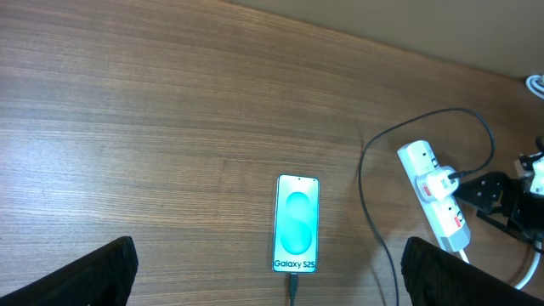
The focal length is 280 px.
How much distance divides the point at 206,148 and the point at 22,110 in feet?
0.80

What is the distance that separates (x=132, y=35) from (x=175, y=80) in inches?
3.82

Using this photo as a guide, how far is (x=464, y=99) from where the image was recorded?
61.2 cm

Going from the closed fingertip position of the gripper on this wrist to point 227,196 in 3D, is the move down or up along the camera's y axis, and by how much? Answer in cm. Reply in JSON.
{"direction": "down", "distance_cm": 3.0}

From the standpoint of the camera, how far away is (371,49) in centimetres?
56.4

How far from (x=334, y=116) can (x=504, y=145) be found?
0.43 metres

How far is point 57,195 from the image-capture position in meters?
0.35

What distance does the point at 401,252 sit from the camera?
47.7cm

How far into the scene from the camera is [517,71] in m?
0.67

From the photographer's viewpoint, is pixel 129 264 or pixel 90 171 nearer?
pixel 129 264

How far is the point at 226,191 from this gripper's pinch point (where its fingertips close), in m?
0.33

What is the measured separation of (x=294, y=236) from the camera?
0.42 m

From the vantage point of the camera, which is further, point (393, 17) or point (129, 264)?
point (393, 17)

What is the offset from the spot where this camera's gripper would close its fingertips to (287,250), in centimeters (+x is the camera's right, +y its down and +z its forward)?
(2.3, 11.0, 31.6)

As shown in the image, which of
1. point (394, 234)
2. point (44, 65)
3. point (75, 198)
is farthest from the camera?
point (394, 234)

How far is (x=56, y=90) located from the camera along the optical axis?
37.8cm

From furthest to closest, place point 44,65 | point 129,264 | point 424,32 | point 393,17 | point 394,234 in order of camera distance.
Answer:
point 424,32 > point 393,17 > point 394,234 > point 44,65 > point 129,264

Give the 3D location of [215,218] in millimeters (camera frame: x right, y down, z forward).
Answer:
(-83, 94, 400)

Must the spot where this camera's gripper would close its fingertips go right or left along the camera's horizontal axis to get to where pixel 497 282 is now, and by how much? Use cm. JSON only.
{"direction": "right", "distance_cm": 5.3}

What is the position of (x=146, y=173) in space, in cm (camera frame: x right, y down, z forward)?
(-17.8, 2.8, 38.7)

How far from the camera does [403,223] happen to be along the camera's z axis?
491 mm

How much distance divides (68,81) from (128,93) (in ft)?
0.26

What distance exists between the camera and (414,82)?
1.896 ft

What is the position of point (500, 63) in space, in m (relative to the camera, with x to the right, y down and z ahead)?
(0.530, -0.211, 0.635)

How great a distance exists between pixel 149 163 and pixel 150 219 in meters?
0.08

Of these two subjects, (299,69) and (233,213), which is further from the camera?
(299,69)

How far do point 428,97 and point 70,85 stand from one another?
2.123ft
